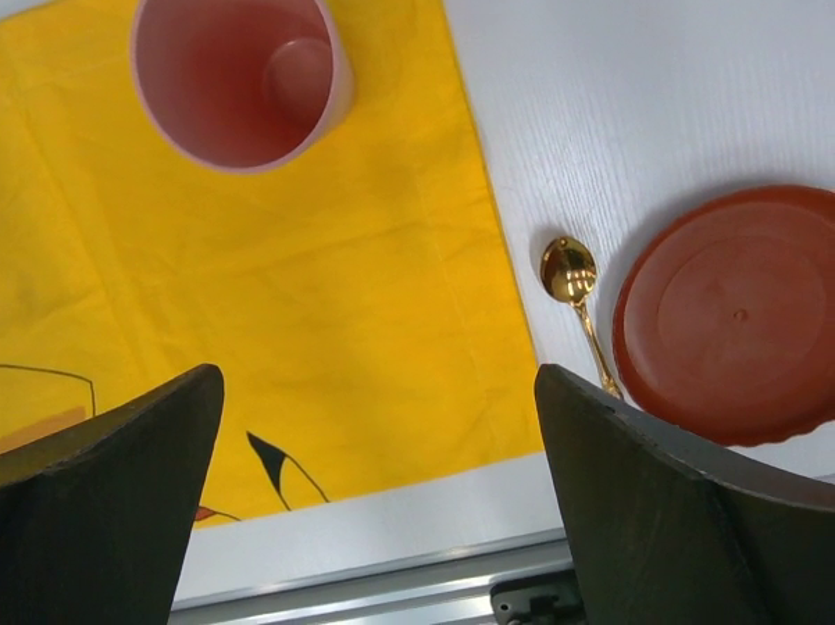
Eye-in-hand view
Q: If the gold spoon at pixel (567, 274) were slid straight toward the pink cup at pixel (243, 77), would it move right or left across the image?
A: left
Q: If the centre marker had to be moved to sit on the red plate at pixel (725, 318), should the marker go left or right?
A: right
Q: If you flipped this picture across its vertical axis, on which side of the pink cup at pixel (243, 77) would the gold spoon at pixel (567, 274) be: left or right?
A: left
